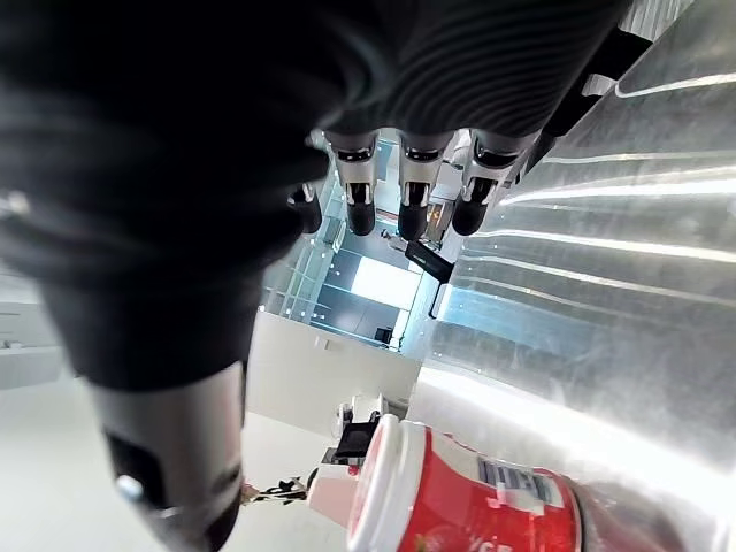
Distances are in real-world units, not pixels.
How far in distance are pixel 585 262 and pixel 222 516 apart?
24.4 cm

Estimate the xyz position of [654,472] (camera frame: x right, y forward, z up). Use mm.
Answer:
(112, 130, -69)

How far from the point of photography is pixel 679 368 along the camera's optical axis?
0.135m

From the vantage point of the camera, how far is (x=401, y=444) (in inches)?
4.70

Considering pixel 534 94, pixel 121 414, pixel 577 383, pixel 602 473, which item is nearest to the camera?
pixel 121 414

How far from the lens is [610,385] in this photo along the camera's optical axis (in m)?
0.170

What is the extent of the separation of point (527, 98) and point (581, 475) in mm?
175

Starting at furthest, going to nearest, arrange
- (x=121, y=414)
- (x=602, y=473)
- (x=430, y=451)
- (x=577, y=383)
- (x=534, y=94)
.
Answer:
(x=577, y=383) > (x=602, y=473) > (x=430, y=451) > (x=534, y=94) > (x=121, y=414)

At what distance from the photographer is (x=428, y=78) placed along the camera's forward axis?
75 millimetres

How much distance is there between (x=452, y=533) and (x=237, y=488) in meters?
0.069

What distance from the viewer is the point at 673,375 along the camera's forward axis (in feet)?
0.450

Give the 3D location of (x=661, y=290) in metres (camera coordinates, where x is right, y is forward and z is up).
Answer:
(0.138, 0.157, -0.001)

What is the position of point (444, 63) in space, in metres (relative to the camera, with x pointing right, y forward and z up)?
(0.018, 0.071, 0.046)

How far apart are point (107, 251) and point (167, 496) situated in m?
0.045

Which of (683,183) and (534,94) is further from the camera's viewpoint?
(683,183)

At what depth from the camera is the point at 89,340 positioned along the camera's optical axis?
0.168 feet

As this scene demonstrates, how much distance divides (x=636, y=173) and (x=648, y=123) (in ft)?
0.110

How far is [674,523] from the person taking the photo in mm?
115

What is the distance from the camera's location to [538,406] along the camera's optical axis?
22.7 cm

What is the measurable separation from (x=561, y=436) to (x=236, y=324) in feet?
0.674

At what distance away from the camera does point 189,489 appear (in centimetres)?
6.4

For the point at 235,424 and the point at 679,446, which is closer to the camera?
the point at 235,424

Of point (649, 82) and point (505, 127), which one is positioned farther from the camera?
point (649, 82)
